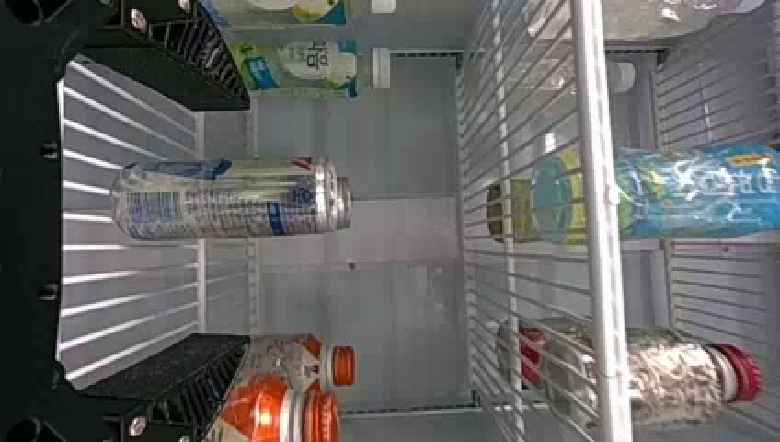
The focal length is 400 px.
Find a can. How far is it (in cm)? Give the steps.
Pixel: (262, 197)
Endpoints: (224, 161), (227, 236)
Size in the image = sqrt((227 - 224)^2 + (236 - 161)^2) = 75 px
Actual size: about 4.8 cm
Depth = focal length * actual size / size in the image = 400 * 4.8 / 75 = 25.6 cm
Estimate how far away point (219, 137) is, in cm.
46.6
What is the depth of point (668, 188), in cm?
25.4
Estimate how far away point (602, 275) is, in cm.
19.9
